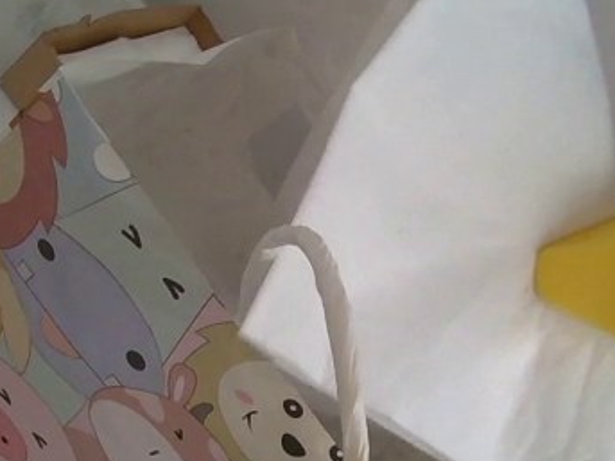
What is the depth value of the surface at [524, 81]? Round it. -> 7 in
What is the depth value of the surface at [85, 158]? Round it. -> 7 in
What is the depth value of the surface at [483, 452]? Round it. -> 7 in
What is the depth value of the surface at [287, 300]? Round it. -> 6 in
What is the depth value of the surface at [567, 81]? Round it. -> 7 in
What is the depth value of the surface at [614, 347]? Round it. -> 8 in
